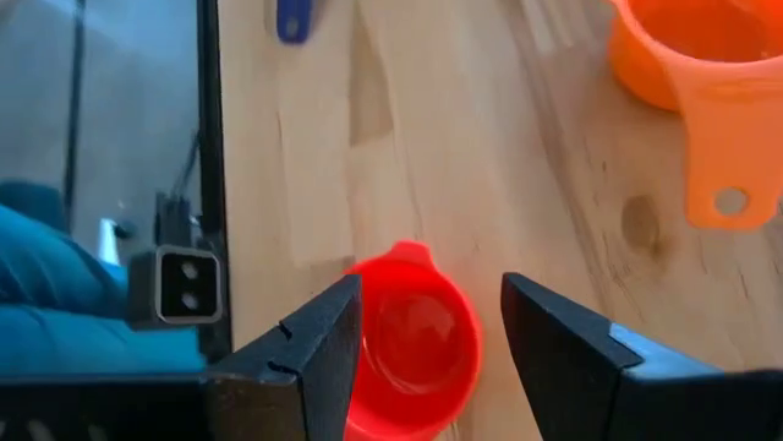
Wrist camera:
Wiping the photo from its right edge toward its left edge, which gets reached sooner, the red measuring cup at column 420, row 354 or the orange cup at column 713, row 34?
the orange cup
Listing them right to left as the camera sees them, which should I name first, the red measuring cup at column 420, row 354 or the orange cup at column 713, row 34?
the orange cup
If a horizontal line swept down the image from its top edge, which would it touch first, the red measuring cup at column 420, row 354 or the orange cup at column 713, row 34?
the orange cup
